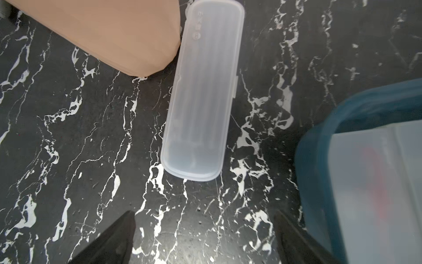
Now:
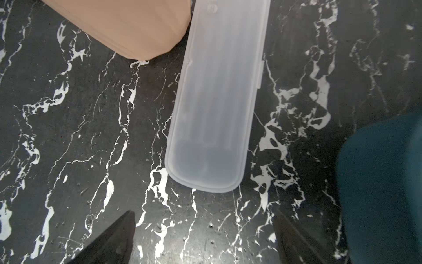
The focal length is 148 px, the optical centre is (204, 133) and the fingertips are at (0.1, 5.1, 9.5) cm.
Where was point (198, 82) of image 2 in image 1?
[187, 93]
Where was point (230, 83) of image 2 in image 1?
[212, 94]
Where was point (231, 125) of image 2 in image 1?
[213, 128]
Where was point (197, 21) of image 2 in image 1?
[185, 46]
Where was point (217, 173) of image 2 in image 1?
[202, 165]
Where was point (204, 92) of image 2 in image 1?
[191, 102]
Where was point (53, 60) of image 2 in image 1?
[68, 77]
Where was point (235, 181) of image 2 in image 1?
[217, 170]
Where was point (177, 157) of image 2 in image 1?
[171, 154]
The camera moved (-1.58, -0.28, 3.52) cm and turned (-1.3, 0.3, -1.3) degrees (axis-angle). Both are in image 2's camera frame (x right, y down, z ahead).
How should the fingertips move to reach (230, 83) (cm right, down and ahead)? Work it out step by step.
Match in image 1: (212, 94)
Lens distortion: small
With the camera's turn undone = (212, 94) rotated by (1.3, -0.3, 1.3) degrees = (212, 91)
Parallax in x = 212 - 230 = -18 px
Pixels from centre = 212 - 204 = 8 px
Depth = (focal length * move right - pixels from centre * move ahead) / parallax = (148 * (-1.58) - 8 * 3.52) / (-18) = (-233.84 - 28.16) / (-18) = -262 / (-18) = 14.6 cm
Right of the camera ~ 2.6 cm
Down from the camera ~ -4.6 cm
From the fingertips = (right, down, depth) - fingertips = (2.6, -4.6, 14.6) - (0.1, 5.1, 9.5) = (2.5, -9.7, 5.1) cm
Between the fingers? no
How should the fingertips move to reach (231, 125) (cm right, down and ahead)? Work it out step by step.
Match in image 1: (213, 128)
Lens distortion: small
With the camera's turn undone = (213, 128) rotated by (1.3, -0.3, 1.3) degrees = (212, 125)
Parallax in x = 212 - 231 = -19 px
Pixels from centre = 212 - 204 = 8 px
Depth = (focal length * move right - pixels from centre * move ahead) / parallax = (148 * (-1.58) - 8 * 3.52) / (-19) = (-233.84 - 28.16) / (-19) = -262 / (-19) = 13.8 cm
Right of the camera = (x - centre x) * depth / focal length = (231 - 204) * 13.8 / 148 = 2.5 cm
Down from the camera = (y - centre y) * depth / focal length = (125 - 133) * 13.8 / 148 = -0.7 cm
From the fingertips = (right, down, depth) - fingertips = (2.5, -0.7, 13.8) - (0.1, 5.1, 9.5) = (2.4, -5.8, 4.3) cm
Between the fingers? no
